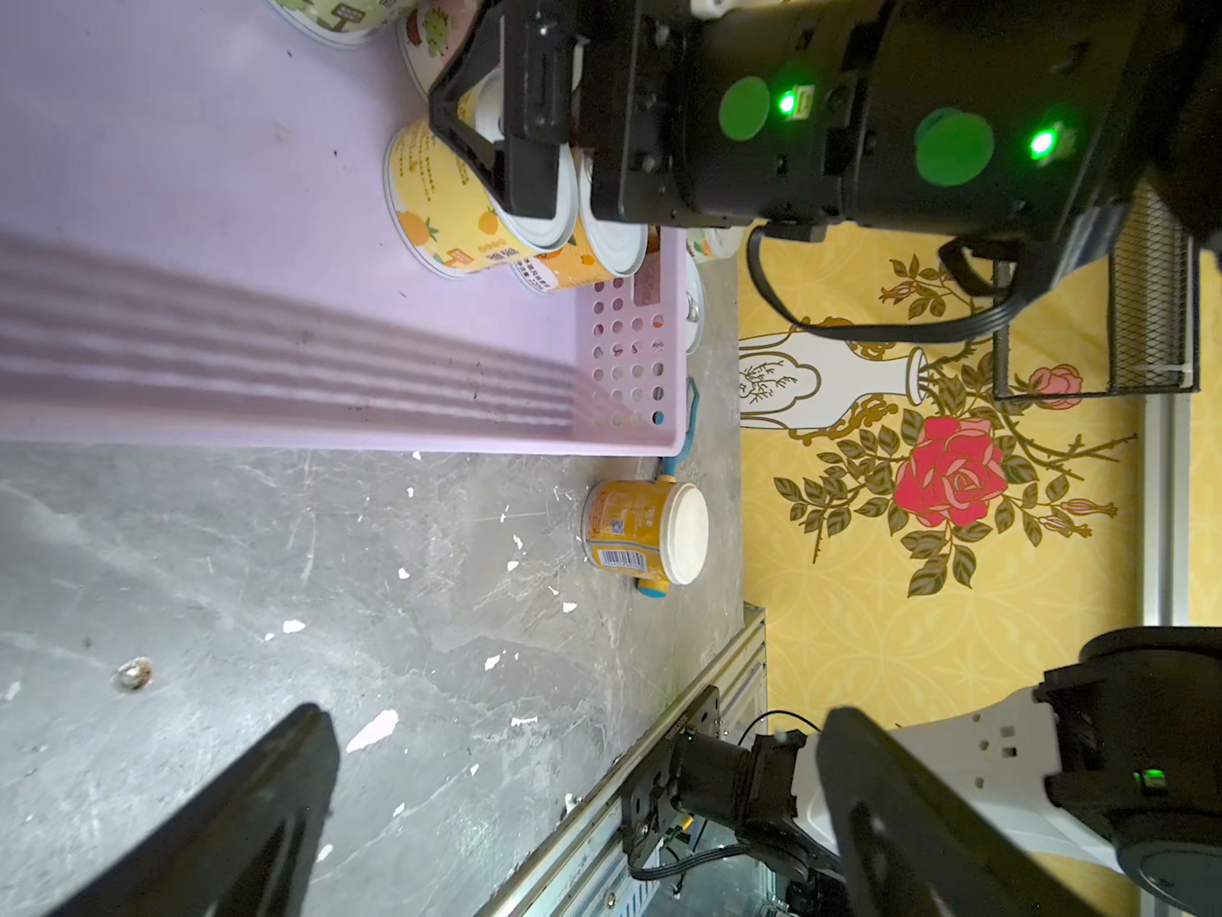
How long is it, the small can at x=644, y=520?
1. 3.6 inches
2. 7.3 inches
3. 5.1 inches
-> 1
